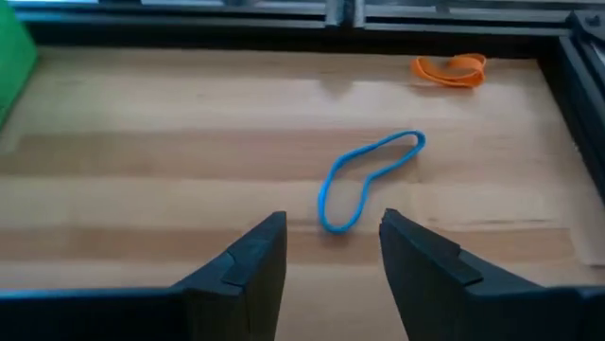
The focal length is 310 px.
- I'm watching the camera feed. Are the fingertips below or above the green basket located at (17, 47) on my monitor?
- below
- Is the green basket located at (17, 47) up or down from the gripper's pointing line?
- up
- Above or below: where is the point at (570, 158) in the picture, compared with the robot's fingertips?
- above
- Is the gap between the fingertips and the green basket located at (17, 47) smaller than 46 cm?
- yes
